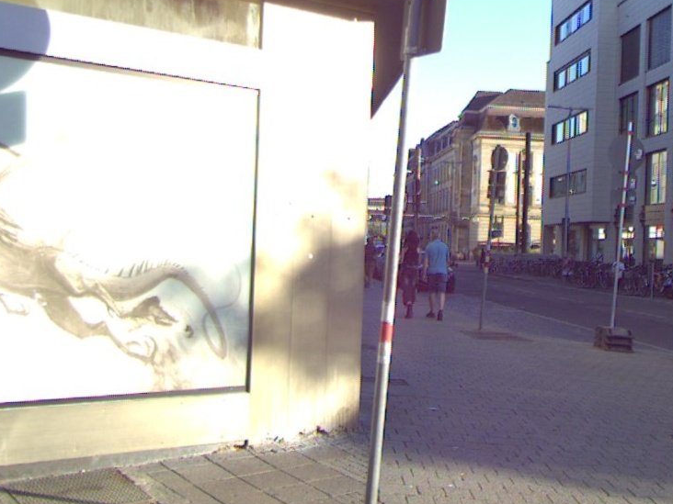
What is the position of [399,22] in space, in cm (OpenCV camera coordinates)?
(32, -110, 448)

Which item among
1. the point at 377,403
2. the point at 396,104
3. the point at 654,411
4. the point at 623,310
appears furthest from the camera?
the point at 623,310

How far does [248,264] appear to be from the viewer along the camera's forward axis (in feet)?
20.0

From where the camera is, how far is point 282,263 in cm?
626

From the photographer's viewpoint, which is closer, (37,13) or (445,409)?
(37,13)

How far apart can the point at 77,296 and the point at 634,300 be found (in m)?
24.7

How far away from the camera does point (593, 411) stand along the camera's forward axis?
800cm

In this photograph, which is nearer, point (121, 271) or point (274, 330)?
point (121, 271)

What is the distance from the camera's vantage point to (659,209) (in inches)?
2191

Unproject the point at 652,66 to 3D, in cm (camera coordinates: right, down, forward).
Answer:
(2058, -1163, 5784)

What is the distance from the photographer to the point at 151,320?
18.9ft

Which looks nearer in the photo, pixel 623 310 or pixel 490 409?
pixel 490 409

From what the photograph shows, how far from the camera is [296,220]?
20.5ft

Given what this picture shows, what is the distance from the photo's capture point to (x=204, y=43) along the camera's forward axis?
5805 mm

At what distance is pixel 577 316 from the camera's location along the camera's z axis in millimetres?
21623

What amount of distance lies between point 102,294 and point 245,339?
104 cm

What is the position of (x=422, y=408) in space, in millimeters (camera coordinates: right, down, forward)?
(734, 1274, 7642)

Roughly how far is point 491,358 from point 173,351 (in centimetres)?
625

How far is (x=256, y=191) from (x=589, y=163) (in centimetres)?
6244

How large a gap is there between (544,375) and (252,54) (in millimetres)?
5652

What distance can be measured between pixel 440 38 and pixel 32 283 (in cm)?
271

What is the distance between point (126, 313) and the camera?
18.7 ft

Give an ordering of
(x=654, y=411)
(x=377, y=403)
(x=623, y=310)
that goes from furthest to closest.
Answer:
(x=623, y=310)
(x=654, y=411)
(x=377, y=403)
